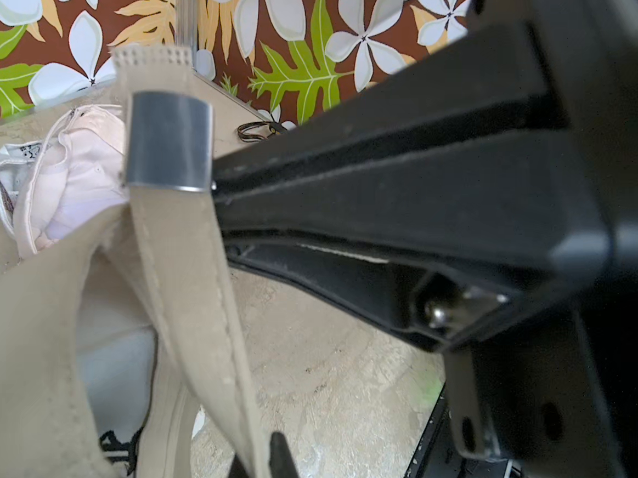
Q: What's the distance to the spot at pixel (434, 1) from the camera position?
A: 52.7cm.
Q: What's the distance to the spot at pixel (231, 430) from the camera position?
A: 7.0cm.
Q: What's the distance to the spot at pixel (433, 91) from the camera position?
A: 7.4cm.
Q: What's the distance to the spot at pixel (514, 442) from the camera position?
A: 8.6cm.
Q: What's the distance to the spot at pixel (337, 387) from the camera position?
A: 41.8cm.
